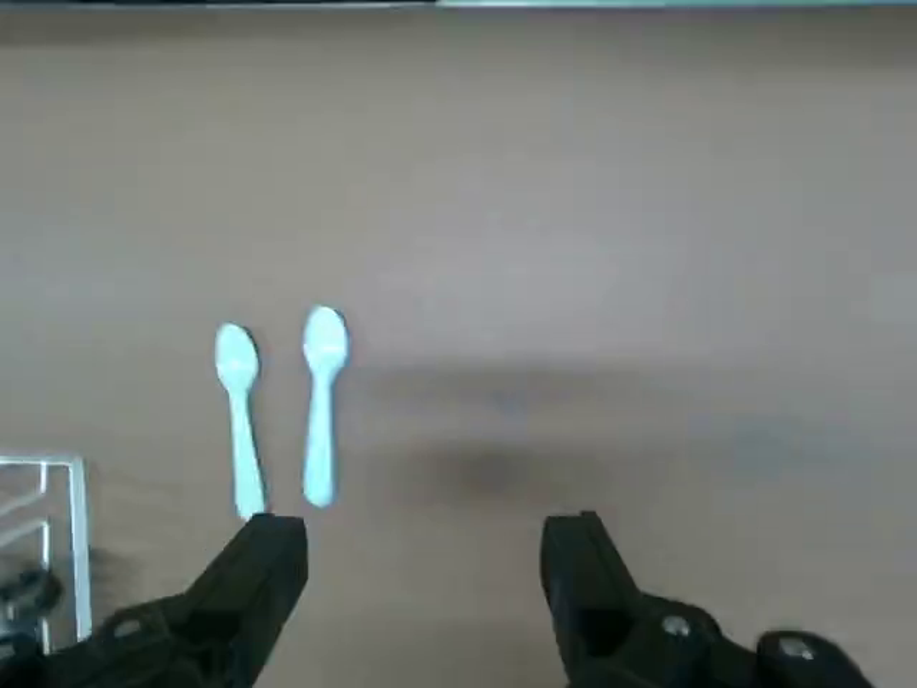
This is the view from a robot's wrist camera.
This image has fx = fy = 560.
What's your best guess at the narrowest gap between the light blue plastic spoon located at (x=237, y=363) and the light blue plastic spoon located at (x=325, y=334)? approx. 33 mm
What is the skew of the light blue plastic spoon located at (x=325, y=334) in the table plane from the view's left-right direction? approx. 90°
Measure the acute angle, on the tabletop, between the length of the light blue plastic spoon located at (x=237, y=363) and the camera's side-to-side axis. approx. 90°
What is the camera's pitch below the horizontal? approx. 85°
